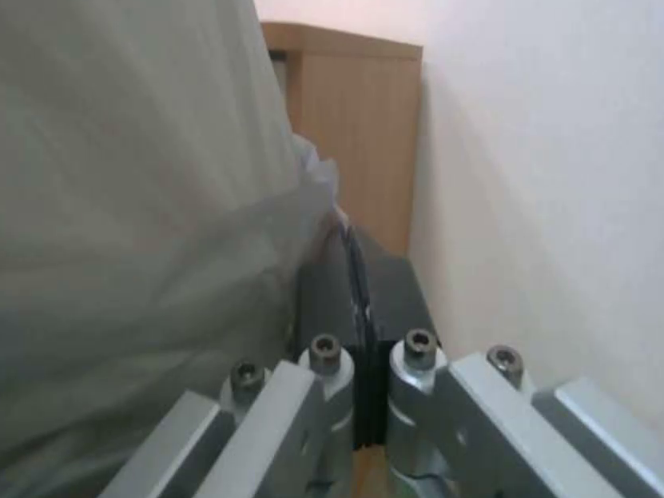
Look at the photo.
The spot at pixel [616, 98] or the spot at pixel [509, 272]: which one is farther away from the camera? That's the spot at pixel [509, 272].
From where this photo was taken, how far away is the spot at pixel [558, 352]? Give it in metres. Close to 0.563 m.
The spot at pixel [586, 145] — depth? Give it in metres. I'd estimate 0.488 m.
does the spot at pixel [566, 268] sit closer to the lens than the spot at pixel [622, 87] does no
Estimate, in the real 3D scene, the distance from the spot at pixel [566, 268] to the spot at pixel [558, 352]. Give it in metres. Straight line: 0.096 m.
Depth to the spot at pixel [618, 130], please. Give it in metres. It's about 0.472 m away.
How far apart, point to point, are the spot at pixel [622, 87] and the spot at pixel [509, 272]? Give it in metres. roughly 0.212 m
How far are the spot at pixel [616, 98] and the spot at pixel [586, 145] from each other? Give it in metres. They're about 0.047 m apart.
